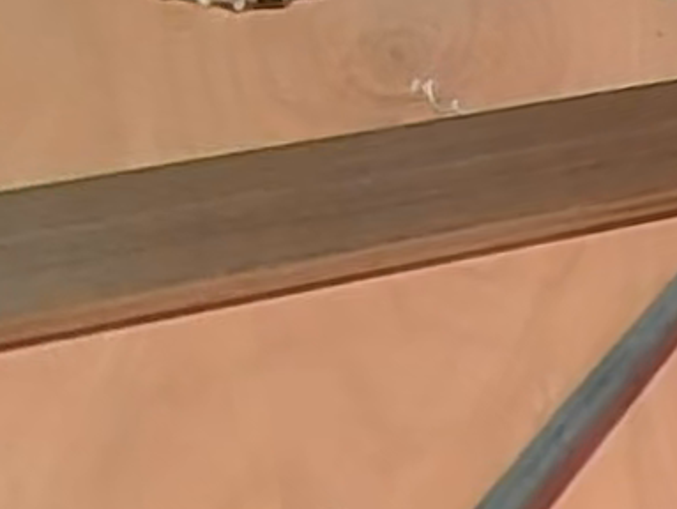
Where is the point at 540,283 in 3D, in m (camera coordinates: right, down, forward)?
(0.110, 0.016, 0.691)

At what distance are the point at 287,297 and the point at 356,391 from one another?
0.068m

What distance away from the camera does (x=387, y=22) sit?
860mm

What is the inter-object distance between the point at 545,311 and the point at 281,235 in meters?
0.146

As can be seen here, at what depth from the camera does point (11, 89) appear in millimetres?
749

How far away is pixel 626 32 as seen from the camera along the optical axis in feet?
2.831

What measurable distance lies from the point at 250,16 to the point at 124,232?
250mm

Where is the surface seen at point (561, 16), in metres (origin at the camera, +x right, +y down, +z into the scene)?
(0.159, -0.170, 0.889)

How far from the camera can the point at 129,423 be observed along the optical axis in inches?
23.90

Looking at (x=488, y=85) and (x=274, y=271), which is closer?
(x=274, y=271)

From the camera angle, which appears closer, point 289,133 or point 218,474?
point 218,474

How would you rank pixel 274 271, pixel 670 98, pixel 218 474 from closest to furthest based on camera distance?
pixel 218 474
pixel 274 271
pixel 670 98

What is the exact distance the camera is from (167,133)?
766 mm

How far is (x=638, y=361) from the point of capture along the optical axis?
0.612m

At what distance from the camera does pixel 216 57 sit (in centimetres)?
83.2

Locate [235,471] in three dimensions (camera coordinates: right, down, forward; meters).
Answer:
(-0.046, 0.098, 0.594)

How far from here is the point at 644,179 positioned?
724 mm

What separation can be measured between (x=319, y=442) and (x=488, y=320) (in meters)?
0.121

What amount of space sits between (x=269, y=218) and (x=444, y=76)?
192mm

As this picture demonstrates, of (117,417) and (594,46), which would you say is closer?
(117,417)

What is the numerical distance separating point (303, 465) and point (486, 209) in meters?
0.188

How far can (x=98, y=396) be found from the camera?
0.616m

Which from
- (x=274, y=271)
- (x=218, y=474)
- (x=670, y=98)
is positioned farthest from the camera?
(x=670, y=98)
